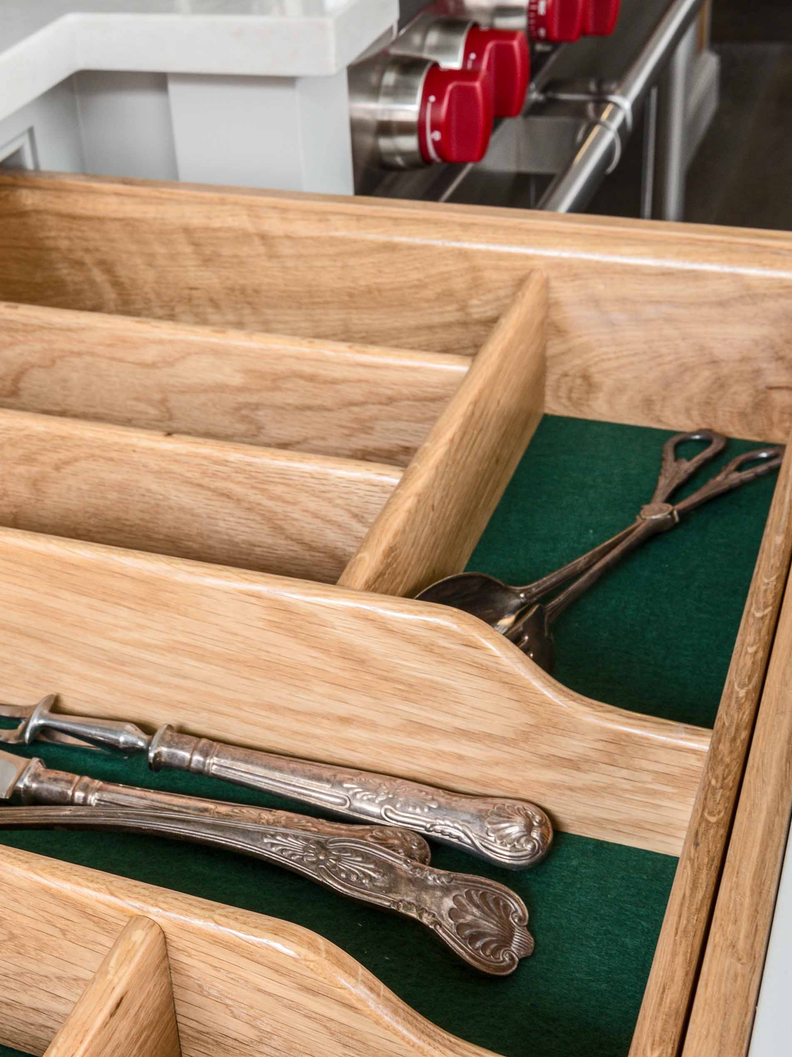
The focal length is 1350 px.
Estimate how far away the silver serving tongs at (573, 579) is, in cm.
79.5
